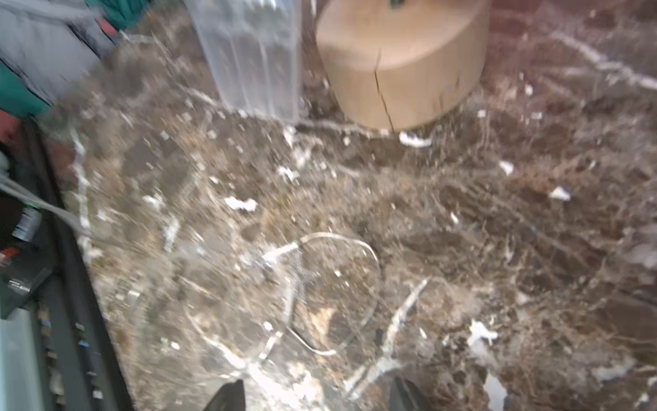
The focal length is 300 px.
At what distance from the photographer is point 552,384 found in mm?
125

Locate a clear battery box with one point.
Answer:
(255, 48)

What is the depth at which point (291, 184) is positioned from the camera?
223 millimetres

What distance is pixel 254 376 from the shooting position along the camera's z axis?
16.4 centimetres

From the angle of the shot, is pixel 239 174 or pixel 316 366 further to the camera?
pixel 239 174

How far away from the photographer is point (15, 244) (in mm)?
295

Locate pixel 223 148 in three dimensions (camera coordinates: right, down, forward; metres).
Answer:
(-0.097, -0.047, 0.270)

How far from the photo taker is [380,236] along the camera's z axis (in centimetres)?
18.1

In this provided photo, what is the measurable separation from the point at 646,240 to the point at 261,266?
0.20 meters

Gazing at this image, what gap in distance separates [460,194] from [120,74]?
48.5cm

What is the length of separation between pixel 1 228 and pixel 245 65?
33.7 centimetres

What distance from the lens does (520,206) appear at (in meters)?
0.16

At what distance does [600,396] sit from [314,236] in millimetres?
150

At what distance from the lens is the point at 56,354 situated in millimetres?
222

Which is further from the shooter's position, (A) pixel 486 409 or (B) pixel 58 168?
(B) pixel 58 168

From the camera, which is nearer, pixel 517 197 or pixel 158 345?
pixel 517 197

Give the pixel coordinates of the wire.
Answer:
(332, 296)

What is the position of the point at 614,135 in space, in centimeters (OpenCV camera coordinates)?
(14.9, -3.3, 16.7)

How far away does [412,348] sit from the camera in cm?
14.7
